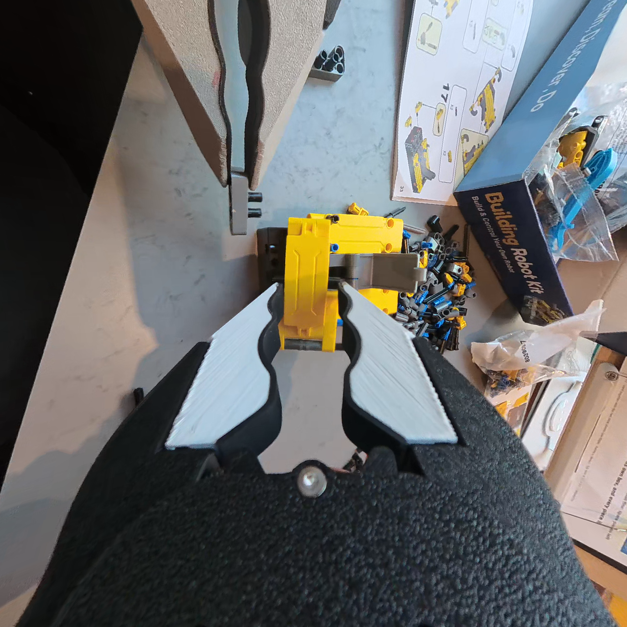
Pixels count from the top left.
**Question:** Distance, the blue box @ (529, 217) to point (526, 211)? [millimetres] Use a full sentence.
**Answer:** The Euclidean distance from the blue box @ (529, 217) to point (526, 211) measures 7 millimetres.

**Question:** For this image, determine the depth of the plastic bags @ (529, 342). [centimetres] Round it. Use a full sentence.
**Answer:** The plastic bags @ (529, 342) appears at a camera distance of 28 centimetres.

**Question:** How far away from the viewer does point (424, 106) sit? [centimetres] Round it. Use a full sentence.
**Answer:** Relative to the camera, point (424, 106) sits at a depth of 21 centimetres.

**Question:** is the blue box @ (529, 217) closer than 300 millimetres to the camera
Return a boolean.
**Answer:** true

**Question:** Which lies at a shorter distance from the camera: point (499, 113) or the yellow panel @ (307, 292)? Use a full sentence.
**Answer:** Point (499, 113) and the yellow panel @ (307, 292) differ in depth, and the closer of them is the yellow panel @ (307, 292).

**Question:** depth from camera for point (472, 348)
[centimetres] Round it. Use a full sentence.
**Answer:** In this image, the depth of point (472, 348) is roughly 30 centimetres.

